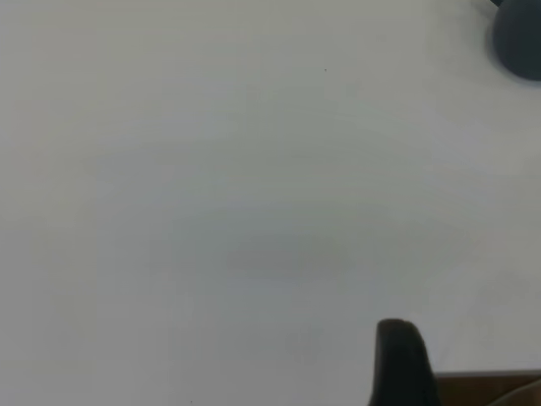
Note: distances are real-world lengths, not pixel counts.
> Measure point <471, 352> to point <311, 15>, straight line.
34.6 centimeters
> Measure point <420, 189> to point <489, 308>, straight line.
11.2 centimeters
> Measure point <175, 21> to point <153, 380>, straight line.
33.7 centimeters
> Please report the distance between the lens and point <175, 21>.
60.6 centimeters
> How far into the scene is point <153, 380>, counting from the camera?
45.4 centimeters
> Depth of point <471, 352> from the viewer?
45.5 centimeters
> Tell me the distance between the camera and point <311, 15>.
60.6 centimeters
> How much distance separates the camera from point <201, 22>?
60.5 centimeters
